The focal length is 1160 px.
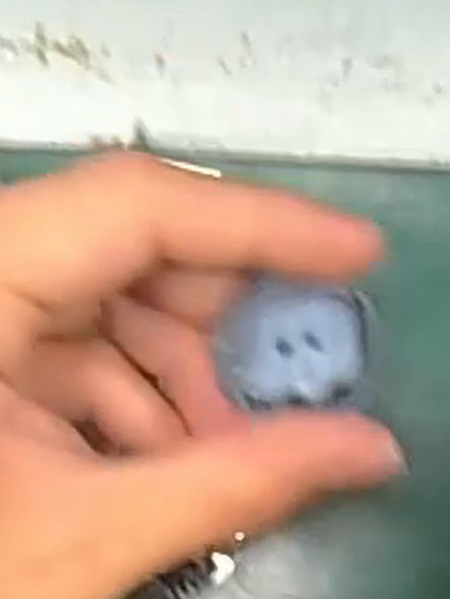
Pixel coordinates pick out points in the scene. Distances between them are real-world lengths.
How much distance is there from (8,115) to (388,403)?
116mm

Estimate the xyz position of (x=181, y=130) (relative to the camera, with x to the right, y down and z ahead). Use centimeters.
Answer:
(-1.0, -4.0, 28.6)

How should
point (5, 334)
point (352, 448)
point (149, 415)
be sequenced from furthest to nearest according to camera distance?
1. point (149, 415)
2. point (352, 448)
3. point (5, 334)

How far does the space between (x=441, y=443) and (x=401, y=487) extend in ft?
0.045

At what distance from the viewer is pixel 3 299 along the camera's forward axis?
0.542 feet

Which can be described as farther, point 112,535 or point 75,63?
point 75,63

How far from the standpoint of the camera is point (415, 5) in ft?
0.941

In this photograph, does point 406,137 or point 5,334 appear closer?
point 5,334

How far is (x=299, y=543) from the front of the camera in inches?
10.46

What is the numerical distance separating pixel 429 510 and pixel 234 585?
0.048 meters

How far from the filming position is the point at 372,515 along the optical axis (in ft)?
0.870

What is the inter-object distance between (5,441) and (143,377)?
0.167 ft

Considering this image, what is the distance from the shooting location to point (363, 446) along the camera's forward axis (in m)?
0.195

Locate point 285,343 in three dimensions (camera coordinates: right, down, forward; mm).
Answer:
(11, 8, 202)

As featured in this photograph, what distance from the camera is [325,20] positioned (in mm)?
290

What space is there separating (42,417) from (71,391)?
0.113 ft

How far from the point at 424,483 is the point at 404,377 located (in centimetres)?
2.5

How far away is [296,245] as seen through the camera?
7.34 inches

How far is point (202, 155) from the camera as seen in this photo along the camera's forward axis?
0.285 meters

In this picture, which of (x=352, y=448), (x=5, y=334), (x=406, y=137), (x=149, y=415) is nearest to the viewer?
(x=5, y=334)

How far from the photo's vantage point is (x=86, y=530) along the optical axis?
0.176m

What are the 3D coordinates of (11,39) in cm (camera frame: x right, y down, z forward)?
(-5.2, -6.3, 29.5)
